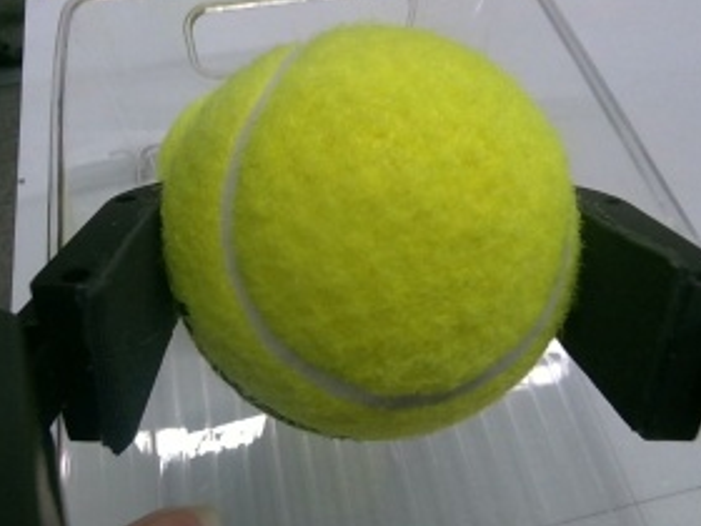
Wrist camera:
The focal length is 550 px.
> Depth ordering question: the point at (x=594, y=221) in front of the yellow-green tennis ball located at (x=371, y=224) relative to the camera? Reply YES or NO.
NO
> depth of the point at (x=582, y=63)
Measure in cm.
17.3 centimetres
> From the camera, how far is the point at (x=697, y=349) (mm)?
81 millimetres
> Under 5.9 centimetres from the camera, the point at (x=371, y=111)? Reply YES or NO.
NO
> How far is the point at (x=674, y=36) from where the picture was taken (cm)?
30.0 centimetres
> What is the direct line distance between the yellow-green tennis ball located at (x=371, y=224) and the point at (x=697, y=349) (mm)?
51 millimetres
